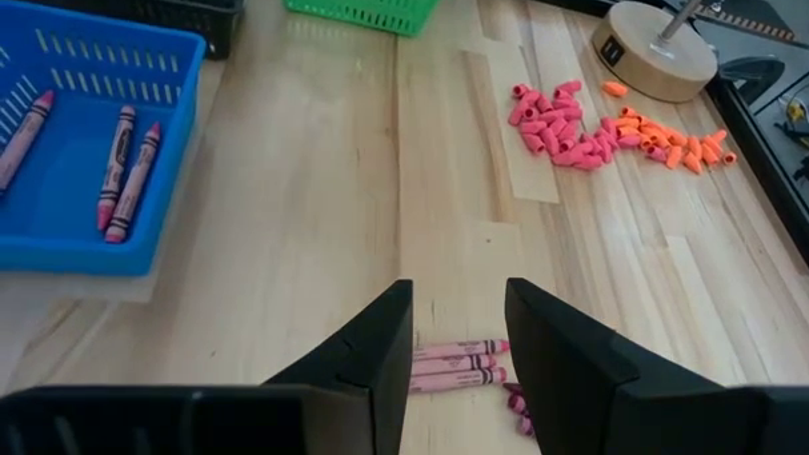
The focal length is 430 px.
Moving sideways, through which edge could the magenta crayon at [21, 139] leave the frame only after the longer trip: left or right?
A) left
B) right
B)
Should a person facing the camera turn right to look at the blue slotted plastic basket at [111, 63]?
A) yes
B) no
A)
